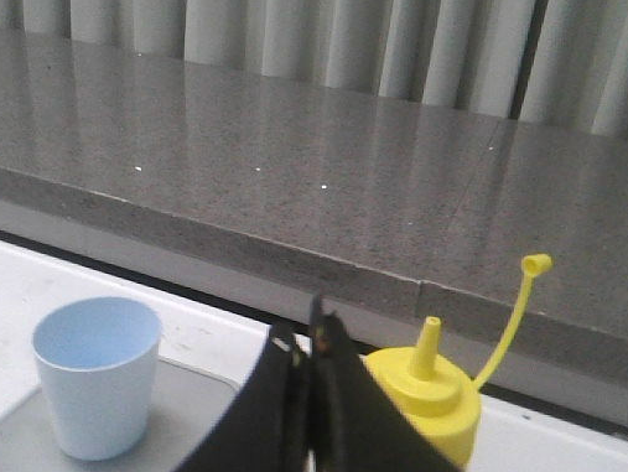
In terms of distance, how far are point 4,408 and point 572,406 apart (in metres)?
0.459

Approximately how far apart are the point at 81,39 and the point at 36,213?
0.796 metres

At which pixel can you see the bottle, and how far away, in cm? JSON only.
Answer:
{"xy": [430, 394], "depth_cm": 28.1}

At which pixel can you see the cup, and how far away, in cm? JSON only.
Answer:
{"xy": [97, 375], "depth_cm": 34.2}

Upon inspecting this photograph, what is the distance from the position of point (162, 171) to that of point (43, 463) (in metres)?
0.368

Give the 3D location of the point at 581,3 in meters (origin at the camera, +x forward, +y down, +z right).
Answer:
(0.971, -0.370, 0.424)

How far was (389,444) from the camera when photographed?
0.247ft

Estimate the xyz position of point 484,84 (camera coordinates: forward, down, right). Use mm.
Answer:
(1066, -264, 299)

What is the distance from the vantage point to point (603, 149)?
3.127 ft

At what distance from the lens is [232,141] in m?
0.802

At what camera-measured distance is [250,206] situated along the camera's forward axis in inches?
24.53

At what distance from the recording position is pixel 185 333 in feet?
1.900

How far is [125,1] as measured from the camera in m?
1.268

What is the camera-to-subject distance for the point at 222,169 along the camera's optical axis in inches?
27.81

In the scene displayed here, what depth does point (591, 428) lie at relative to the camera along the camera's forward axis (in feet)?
1.732

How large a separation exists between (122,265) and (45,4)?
953 mm

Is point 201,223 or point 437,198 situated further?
point 437,198

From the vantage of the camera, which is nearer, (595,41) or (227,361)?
(227,361)

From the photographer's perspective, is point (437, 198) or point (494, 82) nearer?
point (437, 198)
